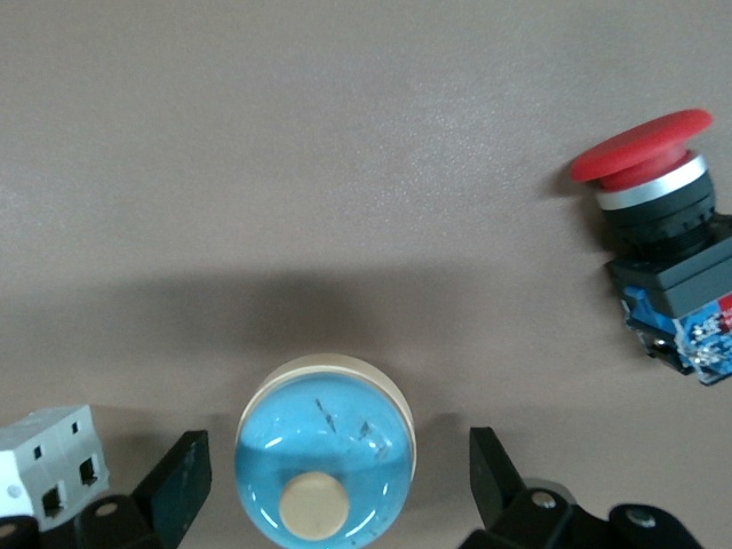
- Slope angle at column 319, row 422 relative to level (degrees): 35 deg
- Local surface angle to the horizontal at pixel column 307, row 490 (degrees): 12 deg
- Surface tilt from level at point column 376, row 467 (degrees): 27 deg
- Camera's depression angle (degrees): 83 deg
